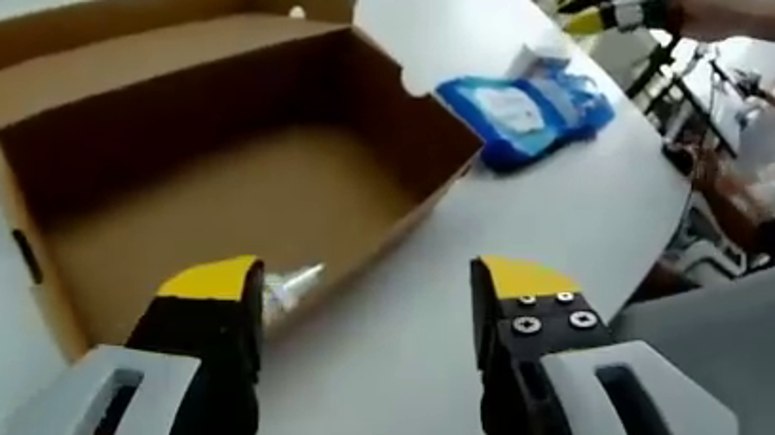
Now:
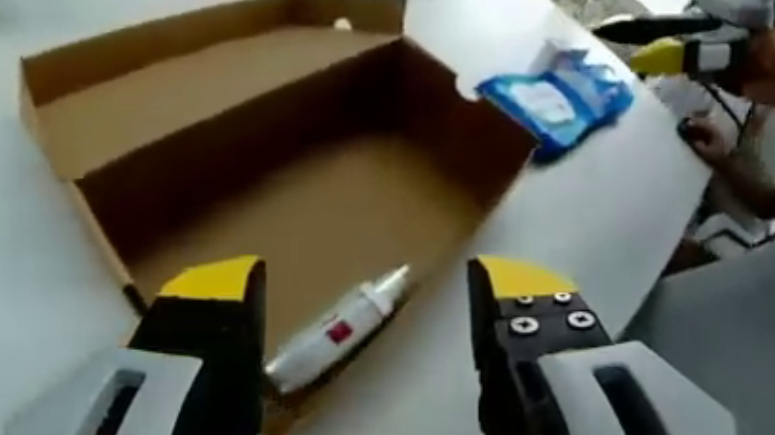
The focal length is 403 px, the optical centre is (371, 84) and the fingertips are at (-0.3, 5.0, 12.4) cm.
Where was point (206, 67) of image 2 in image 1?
[150, 44]
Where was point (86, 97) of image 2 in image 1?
[37, 65]
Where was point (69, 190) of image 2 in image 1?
out of view
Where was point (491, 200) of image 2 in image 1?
[425, 201]
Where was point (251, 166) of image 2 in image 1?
[183, 145]
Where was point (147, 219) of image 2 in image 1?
[71, 185]
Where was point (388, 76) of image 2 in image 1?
[334, 67]
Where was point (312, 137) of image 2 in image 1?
[250, 123]
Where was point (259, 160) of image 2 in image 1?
[191, 140]
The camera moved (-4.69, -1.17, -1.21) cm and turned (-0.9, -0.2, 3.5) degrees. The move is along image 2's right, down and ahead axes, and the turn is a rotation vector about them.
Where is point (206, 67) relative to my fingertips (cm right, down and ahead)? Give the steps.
In image 1: (150, 44)
Lens distortion: too large to triangulate
Depth ≈ 30.3 cm
Right of the camera ≈ -13.2 cm
Down from the camera ≈ -1.4 cm
Offset = (right, down, depth) - fingertips = (-13.2, -1.4, 30.3) - (-0.3, 5.0, 12.4) = (-12.9, -6.4, 17.9) cm
Between the fingers? no
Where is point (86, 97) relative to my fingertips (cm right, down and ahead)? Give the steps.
In image 1: (37, 65)
Lens distortion: too large to triangulate
Depth ≈ 25.2 cm
Right of the camera ≈ -21.8 cm
Down from the camera ≈ 1.0 cm
Offset = (right, down, depth) - fingertips = (-21.8, 1.0, 25.2) - (-0.3, 5.0, 12.4) = (-21.5, -4.0, 12.8) cm
Between the fingers? no
